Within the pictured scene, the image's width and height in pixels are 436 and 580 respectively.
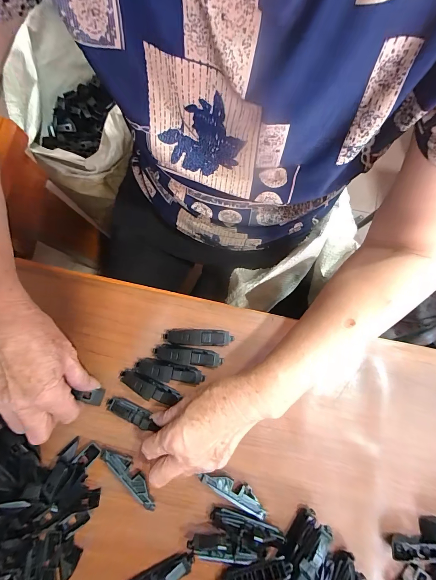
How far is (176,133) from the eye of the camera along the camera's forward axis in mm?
257

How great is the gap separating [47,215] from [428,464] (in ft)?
2.23

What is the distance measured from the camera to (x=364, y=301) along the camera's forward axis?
25.1cm

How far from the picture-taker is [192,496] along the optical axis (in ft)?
1.05

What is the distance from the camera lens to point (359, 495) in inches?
12.35

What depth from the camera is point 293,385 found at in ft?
0.89

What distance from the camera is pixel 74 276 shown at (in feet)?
1.14

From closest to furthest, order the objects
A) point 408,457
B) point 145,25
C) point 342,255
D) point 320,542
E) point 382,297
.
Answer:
point 145,25 → point 382,297 → point 320,542 → point 408,457 → point 342,255

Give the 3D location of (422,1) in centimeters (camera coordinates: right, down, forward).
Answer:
(10.0, -14.2, 13.7)

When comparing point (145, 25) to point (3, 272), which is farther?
point (3, 272)

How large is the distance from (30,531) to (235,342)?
0.30 m

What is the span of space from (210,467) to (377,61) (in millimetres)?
339

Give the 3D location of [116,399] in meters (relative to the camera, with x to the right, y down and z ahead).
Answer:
(-0.120, 0.129, 0.330)

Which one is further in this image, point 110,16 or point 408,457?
point 408,457

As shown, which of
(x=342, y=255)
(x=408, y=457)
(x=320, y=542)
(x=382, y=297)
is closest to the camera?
(x=382, y=297)

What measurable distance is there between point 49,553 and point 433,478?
16.78 inches

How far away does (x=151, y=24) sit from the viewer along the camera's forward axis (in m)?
0.18

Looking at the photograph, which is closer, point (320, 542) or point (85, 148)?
point (320, 542)

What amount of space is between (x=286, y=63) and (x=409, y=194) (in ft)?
0.48

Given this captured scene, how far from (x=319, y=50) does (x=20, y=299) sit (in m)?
0.29

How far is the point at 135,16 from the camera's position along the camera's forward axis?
0.613 feet

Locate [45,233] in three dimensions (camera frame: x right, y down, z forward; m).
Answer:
(-0.316, -0.104, 0.514)

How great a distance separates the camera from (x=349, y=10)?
0.14 metres
